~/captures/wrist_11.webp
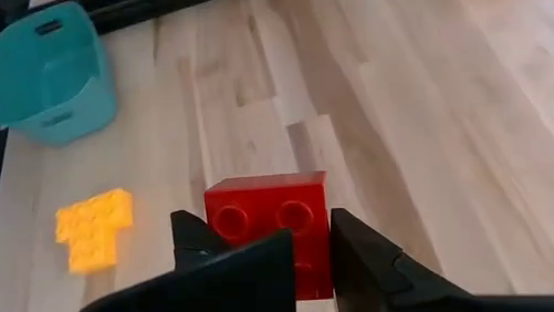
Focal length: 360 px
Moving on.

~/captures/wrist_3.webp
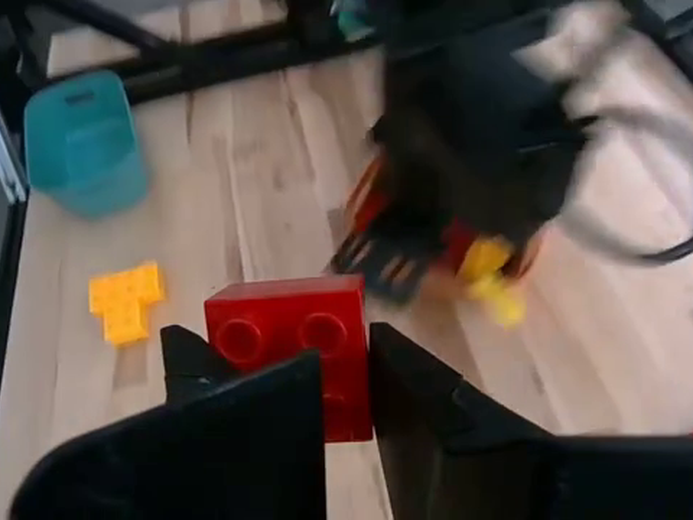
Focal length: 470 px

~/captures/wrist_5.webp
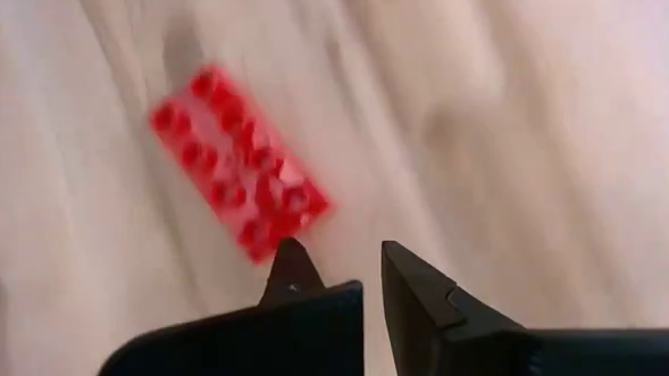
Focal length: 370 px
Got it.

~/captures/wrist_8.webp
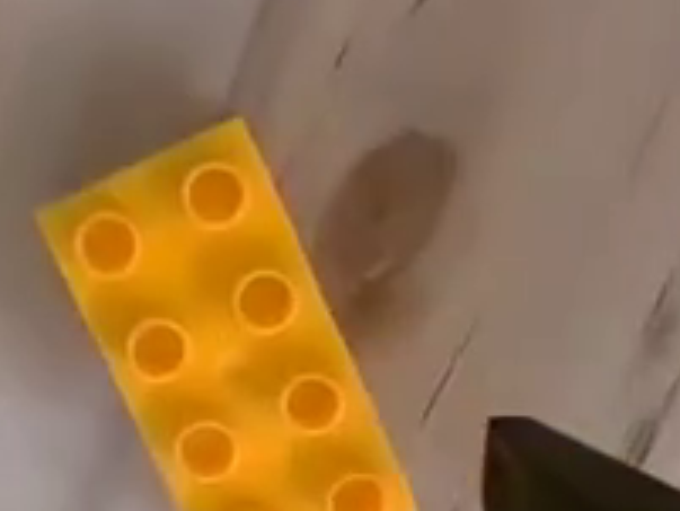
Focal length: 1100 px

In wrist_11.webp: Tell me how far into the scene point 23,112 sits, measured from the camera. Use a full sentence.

Looking through the camera, point 23,112 is about 40.5 cm away.

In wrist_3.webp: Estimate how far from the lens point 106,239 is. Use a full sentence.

The depth of point 106,239 is 46.8 cm.

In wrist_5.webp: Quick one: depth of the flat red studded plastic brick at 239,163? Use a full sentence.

The flat red studded plastic brick at 239,163 has a depth from the camera of 13.8 cm.

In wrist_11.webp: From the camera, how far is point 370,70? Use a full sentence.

Along the camera's viewing axis, point 370,70 is 36.9 cm out.

